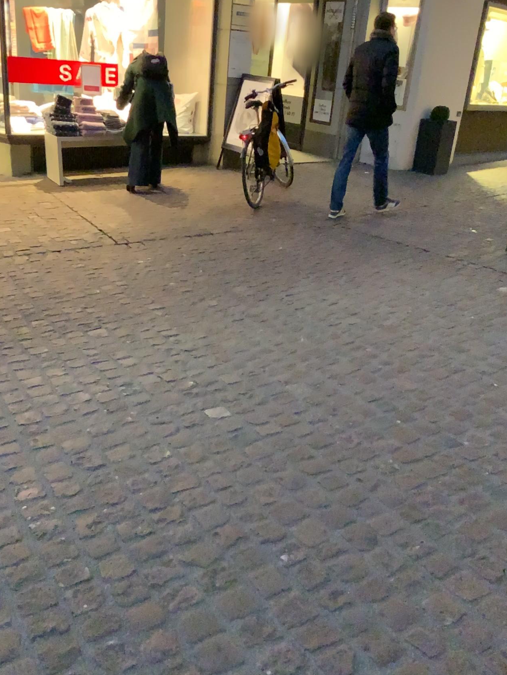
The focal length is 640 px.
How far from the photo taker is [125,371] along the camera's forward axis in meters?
2.88

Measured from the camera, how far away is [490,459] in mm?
2305

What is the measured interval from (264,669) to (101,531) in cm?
64

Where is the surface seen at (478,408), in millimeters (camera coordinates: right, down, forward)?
(933, 293, 2666)

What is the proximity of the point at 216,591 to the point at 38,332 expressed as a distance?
205cm

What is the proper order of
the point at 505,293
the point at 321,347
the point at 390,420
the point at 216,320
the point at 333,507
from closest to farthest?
1. the point at 333,507
2. the point at 390,420
3. the point at 321,347
4. the point at 216,320
5. the point at 505,293

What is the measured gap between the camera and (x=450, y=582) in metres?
1.73

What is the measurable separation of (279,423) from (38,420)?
0.93 m

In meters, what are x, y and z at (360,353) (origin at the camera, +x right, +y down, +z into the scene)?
(0.53, 0.08, 3.17)

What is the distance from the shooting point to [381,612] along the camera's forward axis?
5.31 feet

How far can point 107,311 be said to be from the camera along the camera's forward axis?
142 inches

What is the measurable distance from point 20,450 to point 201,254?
274cm

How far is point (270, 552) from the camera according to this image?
71.0 inches

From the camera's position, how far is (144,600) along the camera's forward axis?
5.34ft

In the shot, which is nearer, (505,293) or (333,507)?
(333,507)

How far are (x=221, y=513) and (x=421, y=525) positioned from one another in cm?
60

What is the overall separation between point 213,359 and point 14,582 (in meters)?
1.53

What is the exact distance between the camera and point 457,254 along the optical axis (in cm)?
492

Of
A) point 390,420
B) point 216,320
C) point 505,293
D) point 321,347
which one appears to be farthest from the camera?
point 505,293

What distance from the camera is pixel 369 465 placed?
2252mm

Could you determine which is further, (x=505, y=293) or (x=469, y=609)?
(x=505, y=293)

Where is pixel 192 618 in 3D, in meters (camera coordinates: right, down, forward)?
(-0.15, 0.69, 1.58)
